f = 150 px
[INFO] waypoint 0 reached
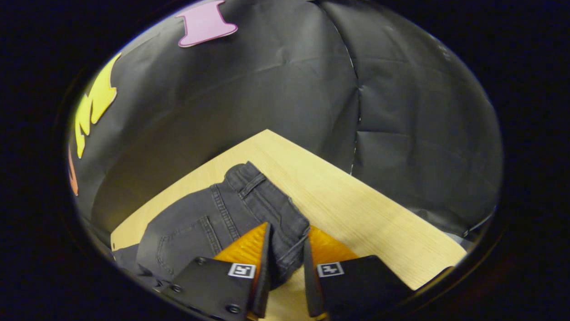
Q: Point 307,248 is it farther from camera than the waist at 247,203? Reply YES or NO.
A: NO
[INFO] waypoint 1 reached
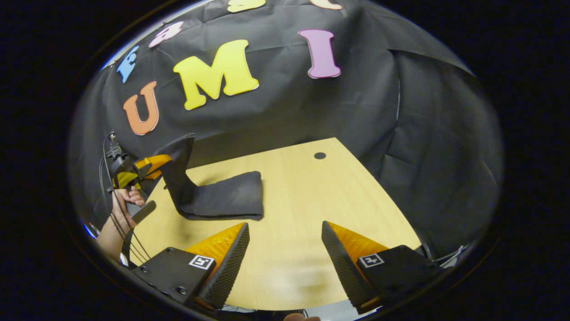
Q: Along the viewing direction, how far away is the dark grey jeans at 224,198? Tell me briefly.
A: Depth: 435 mm.
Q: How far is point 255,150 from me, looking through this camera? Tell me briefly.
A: The camera is 712 mm from point 255,150.
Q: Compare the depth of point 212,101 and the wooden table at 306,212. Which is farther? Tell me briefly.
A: The more distant is point 212,101.
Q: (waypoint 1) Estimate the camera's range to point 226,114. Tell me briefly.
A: Its depth is about 572 mm.
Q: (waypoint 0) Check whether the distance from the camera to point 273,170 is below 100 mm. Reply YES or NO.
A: NO
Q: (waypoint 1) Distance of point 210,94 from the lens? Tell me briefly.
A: About 513 mm from the camera.
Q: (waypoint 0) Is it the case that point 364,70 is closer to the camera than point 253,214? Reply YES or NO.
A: NO
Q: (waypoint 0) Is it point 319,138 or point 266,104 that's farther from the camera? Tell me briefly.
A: Farther: point 319,138
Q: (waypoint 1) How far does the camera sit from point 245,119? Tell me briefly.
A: It's about 602 mm away.
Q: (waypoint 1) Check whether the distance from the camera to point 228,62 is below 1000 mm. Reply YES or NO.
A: YES
